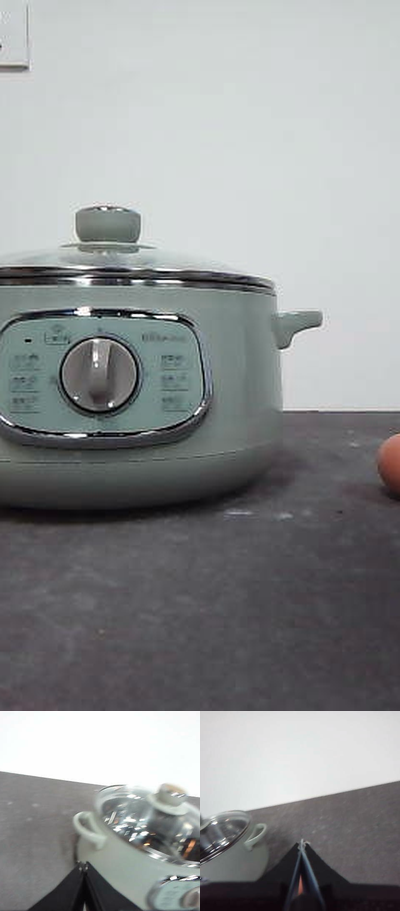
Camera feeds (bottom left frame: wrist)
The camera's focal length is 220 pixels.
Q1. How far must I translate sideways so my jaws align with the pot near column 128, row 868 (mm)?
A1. Right: 65 mm

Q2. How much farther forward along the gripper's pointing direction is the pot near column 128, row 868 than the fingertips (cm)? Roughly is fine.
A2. Around 16 cm

